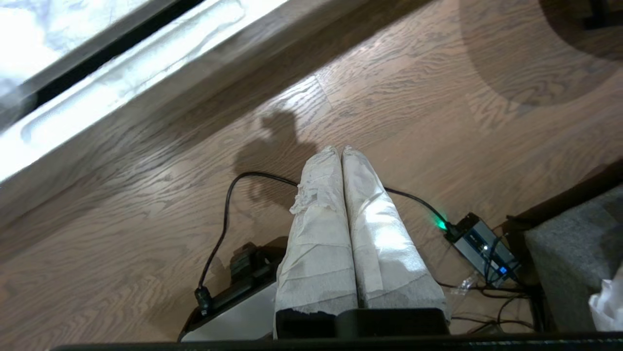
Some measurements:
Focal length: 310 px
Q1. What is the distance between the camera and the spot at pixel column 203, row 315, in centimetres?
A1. 63 cm

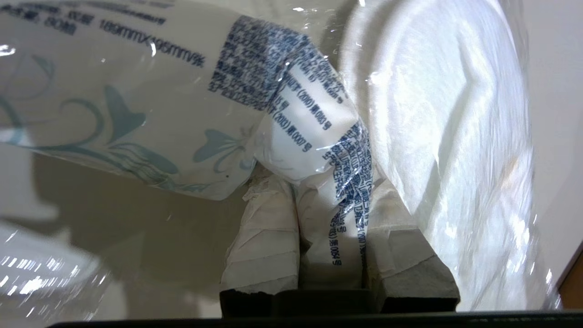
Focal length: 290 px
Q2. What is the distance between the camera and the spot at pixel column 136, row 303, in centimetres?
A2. 35 cm

